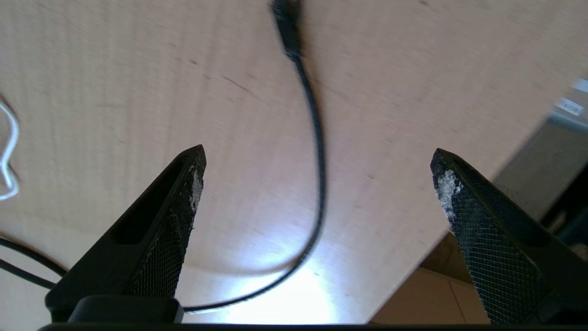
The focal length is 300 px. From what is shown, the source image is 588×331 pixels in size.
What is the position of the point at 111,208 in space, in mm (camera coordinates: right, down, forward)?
(-165, 34, 268)

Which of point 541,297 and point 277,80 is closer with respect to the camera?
point 541,297

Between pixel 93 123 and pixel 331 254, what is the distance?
0.217m

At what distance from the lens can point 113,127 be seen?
0.225 m

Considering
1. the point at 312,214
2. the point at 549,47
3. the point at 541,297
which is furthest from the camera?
the point at 312,214

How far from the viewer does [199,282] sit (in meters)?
0.304

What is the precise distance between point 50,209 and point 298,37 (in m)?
0.278

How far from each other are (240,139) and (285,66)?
6.2 centimetres

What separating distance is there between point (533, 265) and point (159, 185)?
0.101 m

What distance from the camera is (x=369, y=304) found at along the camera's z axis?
0.290m

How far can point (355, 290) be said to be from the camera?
0.282m

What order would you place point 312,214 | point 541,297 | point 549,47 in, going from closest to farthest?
point 541,297 < point 549,47 < point 312,214

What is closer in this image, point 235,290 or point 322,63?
point 322,63

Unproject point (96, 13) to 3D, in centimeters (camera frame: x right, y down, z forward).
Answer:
(-12.4, -9.8, 18.5)

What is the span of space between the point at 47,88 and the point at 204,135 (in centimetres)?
11.9

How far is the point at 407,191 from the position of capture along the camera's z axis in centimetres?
21.9

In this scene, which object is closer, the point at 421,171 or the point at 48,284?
the point at 421,171

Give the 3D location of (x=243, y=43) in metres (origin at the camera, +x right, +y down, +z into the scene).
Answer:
(-0.032, -0.078, 0.183)

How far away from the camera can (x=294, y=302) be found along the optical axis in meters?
0.302

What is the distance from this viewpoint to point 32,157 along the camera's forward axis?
0.821 feet

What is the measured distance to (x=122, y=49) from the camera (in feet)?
0.638

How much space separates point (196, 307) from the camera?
325 millimetres
